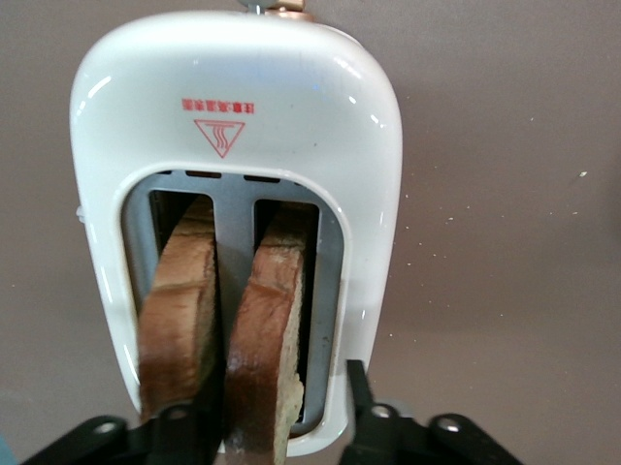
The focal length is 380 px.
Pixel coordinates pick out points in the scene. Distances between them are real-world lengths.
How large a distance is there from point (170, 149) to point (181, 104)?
17mm

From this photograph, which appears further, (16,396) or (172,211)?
(16,396)

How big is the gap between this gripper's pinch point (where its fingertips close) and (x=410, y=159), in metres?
0.20

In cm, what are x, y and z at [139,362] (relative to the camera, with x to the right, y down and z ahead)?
(-5.7, 4.2, 12.3)

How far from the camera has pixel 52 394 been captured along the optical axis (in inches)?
17.48

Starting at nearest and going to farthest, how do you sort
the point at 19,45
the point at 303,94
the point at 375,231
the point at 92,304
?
the point at 303,94 < the point at 375,231 < the point at 19,45 < the point at 92,304

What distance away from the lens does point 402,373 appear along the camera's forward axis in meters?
0.40

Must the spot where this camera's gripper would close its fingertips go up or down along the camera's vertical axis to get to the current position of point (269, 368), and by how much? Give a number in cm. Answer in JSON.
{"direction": "up", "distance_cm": 1.9}

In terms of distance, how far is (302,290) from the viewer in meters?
0.16

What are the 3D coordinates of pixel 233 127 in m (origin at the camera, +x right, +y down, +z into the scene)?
(-0.027, -0.037, 0.126)

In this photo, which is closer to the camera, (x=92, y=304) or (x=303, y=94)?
(x=303, y=94)

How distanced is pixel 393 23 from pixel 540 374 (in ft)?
1.20

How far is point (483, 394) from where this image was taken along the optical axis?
40.5 cm

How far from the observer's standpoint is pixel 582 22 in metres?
0.24

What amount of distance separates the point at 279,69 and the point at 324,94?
0.053 ft

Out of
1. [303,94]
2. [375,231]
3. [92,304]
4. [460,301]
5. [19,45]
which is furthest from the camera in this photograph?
[92,304]

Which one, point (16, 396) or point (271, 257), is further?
point (16, 396)

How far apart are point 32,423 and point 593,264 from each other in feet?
2.14

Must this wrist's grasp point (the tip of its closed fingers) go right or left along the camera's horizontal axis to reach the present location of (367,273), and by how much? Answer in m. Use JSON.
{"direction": "right", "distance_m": 0.032}

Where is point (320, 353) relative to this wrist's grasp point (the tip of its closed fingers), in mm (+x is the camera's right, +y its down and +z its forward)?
(14, -8, 9)

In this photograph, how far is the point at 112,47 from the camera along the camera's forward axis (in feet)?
0.40

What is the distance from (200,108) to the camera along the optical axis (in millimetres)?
123

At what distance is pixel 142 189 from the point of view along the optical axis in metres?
0.14

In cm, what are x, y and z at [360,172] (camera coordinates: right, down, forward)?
(1.6, -2.2, 13.1)

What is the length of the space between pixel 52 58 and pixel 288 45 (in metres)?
0.25

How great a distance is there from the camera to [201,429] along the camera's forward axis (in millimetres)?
117

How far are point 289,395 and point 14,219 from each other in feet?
1.07
